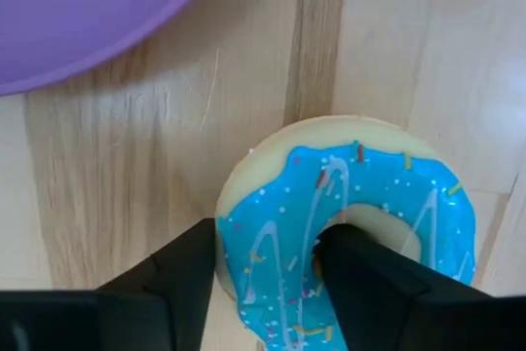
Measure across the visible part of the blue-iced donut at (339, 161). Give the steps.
True size ≈ 7.2 cm
Edge pixels: (224, 287), (447, 168)
Apparent size = √((447 − 224)² + (287 − 168)²) = 253 px
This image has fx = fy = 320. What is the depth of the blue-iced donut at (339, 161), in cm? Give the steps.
Distance = focal length × true size ÷ apparent size = 320 × 7.2 ÷ 253 = 9.1 cm
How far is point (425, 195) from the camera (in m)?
0.084
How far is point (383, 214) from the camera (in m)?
0.087
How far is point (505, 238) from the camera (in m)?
0.123
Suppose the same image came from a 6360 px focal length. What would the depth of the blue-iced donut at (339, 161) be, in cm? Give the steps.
Distance = focal length × true size ÷ apparent size = 6360 × 7.2 ÷ 253 = 181.0 cm
